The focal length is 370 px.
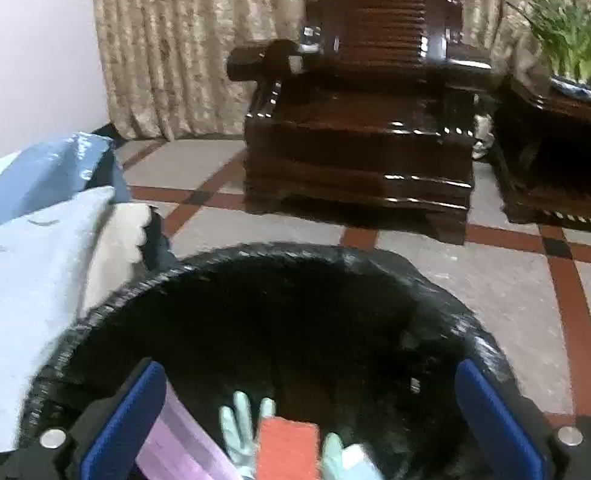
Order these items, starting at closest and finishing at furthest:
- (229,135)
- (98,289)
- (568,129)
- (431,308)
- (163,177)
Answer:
1. (431,308)
2. (98,289)
3. (568,129)
4. (163,177)
5. (229,135)

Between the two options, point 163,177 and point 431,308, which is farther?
point 163,177

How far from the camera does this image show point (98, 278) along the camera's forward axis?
15.09 inches

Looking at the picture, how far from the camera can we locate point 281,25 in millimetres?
1776

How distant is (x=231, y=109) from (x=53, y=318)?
2.048 m

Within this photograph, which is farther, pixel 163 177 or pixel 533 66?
pixel 163 177

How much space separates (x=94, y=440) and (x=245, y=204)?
4.566ft

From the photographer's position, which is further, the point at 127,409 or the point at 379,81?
the point at 379,81

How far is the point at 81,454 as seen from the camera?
6.2 centimetres

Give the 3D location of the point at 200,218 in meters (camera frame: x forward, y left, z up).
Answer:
(1.452, 0.379, 0.088)

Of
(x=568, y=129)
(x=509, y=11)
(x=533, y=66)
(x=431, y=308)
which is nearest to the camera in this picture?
(x=431, y=308)

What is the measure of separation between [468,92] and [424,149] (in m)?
0.229

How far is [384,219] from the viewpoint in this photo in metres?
1.322

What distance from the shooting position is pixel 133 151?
2279 mm

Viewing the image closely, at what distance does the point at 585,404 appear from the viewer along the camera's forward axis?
62.2cm

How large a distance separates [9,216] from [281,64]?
99.2cm

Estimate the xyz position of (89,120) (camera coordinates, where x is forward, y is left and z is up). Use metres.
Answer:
(2.231, 1.446, 0.843)

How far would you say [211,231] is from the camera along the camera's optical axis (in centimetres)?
137.1

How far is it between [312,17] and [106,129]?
5.654 feet

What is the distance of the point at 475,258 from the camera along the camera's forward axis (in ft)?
3.618

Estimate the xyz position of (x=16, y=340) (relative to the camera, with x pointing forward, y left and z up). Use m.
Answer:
(0.289, 0.285, -0.097)

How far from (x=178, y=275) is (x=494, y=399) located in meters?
0.287

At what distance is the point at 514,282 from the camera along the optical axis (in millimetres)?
993
